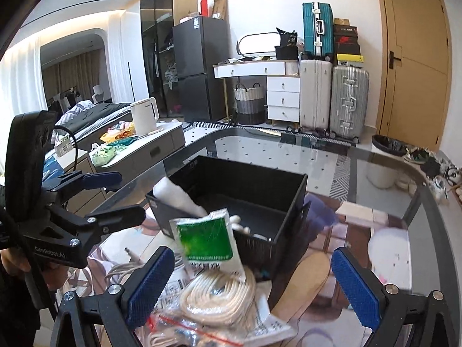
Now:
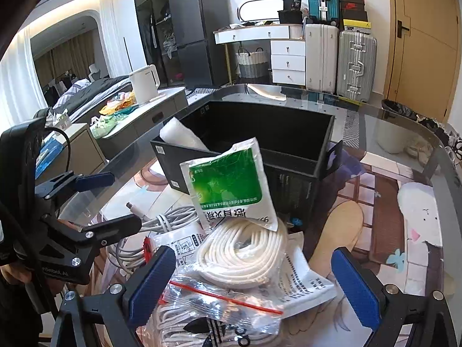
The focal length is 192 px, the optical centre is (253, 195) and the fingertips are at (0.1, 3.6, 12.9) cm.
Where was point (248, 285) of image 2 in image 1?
[219, 323]
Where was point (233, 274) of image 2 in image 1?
[207, 314]
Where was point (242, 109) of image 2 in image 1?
[227, 166]
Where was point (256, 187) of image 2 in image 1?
[228, 248]
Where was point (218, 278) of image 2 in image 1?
[196, 316]
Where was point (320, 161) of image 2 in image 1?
[284, 225]
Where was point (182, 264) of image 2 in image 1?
[169, 303]
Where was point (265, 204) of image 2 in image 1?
[235, 262]
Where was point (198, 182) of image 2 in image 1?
[183, 237]
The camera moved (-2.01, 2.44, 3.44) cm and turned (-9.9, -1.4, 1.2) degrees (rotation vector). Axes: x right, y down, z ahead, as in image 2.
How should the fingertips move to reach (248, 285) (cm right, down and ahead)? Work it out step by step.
In image 1: (219, 323)
Lens distortion: too large to triangulate
Estimated depth ≈ 11.2 cm
Right of the camera ≈ -0.3 cm
Down from the camera ≈ 5.6 cm
From the fingertips = (right, down, depth) - fingertips = (-0.3, 5.6, 11.2) - (0.1, 3.6, 12.9) = (-0.4, 2.0, -1.7) cm
Between the fingers? maybe
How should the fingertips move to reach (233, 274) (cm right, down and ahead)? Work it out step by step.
In image 1: (207, 314)
Lens distortion: too large to triangulate
Estimated depth ≈ 11.4 cm
Right of the camera ≈ -1.3 cm
Down from the camera ≈ 5.0 cm
From the fingertips = (right, down, depth) - fingertips = (-1.3, 5.0, 11.4) - (0.1, 3.6, 12.9) = (-1.4, 1.4, -1.5) cm
Between the fingers? yes
